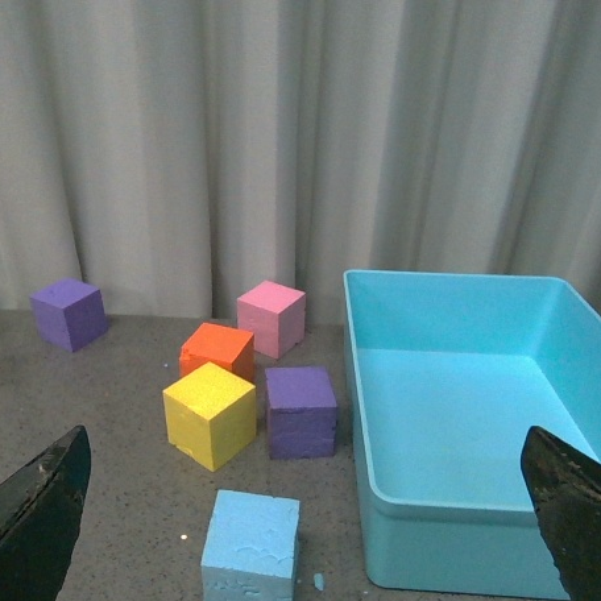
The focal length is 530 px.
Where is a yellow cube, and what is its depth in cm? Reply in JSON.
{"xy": [208, 407], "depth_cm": 44.8}
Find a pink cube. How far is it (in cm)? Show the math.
Position in the image: (270, 310)
Opposite edges: (271, 282), (271, 356)
Span in the image = 356 - 282 = 74 px
True span: about 9.1 cm
Depth = focal length * true span / span in the image = 530 * 9.1 / 74 = 65.2 cm
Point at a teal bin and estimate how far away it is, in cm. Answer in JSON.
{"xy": [460, 361], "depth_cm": 61.5}
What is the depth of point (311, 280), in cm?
71.3
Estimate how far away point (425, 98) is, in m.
0.60
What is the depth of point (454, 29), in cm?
56.3
